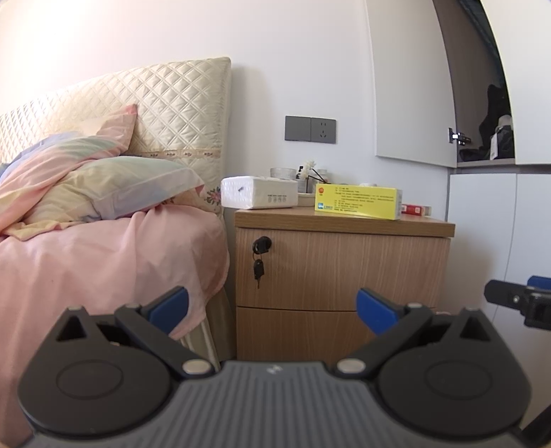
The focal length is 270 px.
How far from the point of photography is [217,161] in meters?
0.73

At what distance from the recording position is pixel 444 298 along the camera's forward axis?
82.5 centimetres

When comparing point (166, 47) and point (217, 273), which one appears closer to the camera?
point (217, 273)

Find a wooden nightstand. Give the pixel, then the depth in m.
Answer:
(341, 269), 0.429 m

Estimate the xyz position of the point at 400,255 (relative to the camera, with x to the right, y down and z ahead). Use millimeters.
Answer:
(218, 54, 420)

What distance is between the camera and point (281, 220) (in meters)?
0.41

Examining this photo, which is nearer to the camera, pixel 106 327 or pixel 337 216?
pixel 106 327

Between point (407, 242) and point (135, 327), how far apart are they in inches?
17.36

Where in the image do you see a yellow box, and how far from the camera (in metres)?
(357, 202), 0.438 metres

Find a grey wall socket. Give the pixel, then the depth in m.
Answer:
[309,129], 0.830 m

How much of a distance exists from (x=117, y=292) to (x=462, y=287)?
0.97 metres

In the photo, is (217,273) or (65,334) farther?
(217,273)

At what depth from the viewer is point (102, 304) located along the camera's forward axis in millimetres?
187

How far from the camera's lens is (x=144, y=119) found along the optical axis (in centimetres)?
68.9

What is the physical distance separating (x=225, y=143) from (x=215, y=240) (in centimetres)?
33.5

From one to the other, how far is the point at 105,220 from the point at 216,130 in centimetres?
45.7

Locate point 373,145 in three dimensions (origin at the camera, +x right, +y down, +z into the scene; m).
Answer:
(0.339, -0.272, 0.833)

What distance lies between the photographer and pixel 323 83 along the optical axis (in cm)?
80.5

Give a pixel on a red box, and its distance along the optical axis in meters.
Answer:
[416,209], 0.542 meters

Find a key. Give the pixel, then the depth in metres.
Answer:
(259, 267), 0.407 metres

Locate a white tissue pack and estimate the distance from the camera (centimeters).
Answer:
(259, 192), 45.7 centimeters

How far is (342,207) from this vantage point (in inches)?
18.09

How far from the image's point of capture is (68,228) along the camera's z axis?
0.27 metres
